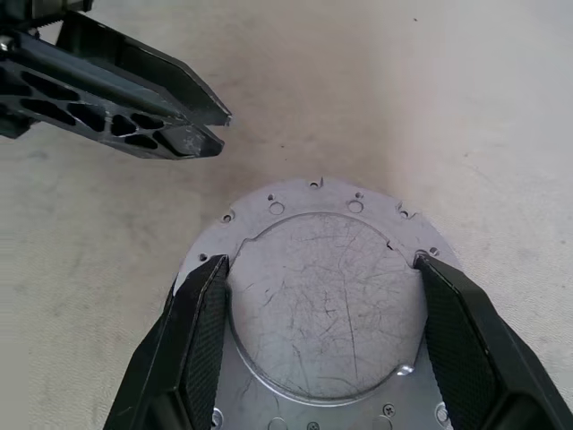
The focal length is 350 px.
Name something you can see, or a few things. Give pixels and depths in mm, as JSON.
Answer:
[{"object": "lid", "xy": [323, 295], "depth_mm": 95}]

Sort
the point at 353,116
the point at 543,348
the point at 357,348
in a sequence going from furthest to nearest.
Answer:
the point at 353,116 > the point at 543,348 > the point at 357,348

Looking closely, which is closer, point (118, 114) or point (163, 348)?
point (163, 348)

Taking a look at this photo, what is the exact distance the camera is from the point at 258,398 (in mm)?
87

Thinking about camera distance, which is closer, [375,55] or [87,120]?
[87,120]

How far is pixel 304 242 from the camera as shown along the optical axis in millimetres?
103

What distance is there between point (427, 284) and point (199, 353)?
6.1 cm

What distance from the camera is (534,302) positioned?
133 millimetres

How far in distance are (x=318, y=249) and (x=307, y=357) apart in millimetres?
29

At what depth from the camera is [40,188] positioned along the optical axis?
0.159 metres

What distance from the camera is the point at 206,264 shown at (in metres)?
0.095

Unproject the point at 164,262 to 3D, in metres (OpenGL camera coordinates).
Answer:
(-0.047, -0.019, -0.143)

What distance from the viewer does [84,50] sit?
129 millimetres

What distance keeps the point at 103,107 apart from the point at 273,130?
0.095m

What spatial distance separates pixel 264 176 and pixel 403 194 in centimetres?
6.4

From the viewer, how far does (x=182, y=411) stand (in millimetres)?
62

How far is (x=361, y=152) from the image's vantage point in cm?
17.4

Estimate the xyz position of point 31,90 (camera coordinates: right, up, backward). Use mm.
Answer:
(-71, 36, -100)
